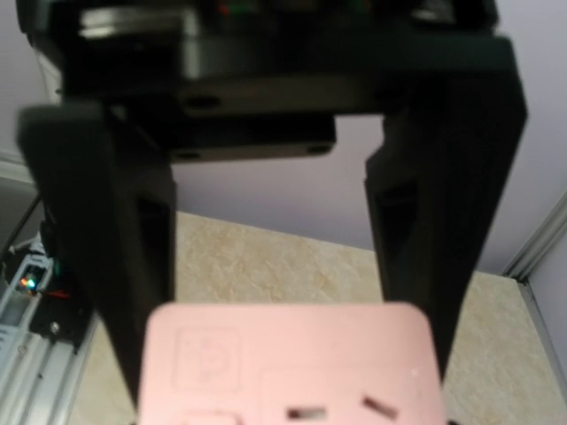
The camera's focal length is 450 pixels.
<question>What's the range from the camera to pixel <401, 284>? Answer in inches. No need to be exact. Just the number.</question>
<answer>4</answer>
<question>Pixel <493, 335> and pixel <231, 44>: which one is nearer to the camera?</question>
<answer>pixel <231, 44></answer>
<question>Estimate how far pixel <412, 283> lies from pixel <112, 131> in the physical scene. Answer in inches. No need to be exact. Just the number.</question>
<answer>3</answer>
<question>Work out how far pixel <112, 131> is from the camera's viewpoint. Answer in inches. No need to be exact. Just the number.</question>
<answer>3</answer>
<question>Quick sanity check: pixel <356, 258> more than 10 inches out from the camera? (Y/N)</question>
<answer>Y</answer>
